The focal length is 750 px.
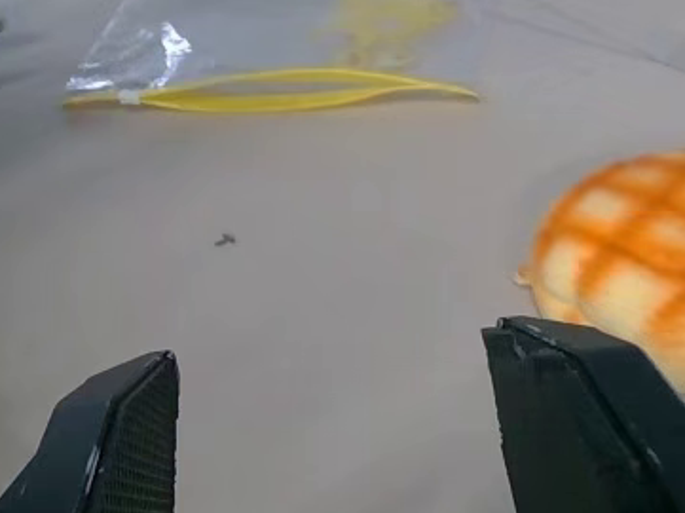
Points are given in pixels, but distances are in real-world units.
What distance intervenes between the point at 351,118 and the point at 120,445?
0.323m

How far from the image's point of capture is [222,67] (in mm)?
425

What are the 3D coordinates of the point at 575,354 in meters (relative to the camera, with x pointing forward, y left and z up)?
(0.077, -0.023, -0.010)

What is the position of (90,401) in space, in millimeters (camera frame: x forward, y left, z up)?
(75, 26, -15)

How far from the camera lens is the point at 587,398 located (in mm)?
72

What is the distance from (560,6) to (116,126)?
0.838 ft

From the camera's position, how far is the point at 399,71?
0.406m

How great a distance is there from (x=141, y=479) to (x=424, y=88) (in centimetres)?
34.0

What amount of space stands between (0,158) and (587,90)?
301 millimetres

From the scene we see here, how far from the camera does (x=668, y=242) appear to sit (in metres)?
0.250

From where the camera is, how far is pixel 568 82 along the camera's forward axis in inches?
15.06

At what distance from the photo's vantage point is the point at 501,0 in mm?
446

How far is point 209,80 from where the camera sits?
417mm

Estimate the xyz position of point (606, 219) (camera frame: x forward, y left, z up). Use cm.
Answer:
(26.4, -8.9, 1.2)

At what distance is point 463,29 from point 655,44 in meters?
0.097

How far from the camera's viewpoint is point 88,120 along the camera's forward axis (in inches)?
15.85

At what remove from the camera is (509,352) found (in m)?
0.094

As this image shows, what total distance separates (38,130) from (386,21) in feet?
0.679

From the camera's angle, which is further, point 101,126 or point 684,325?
point 101,126
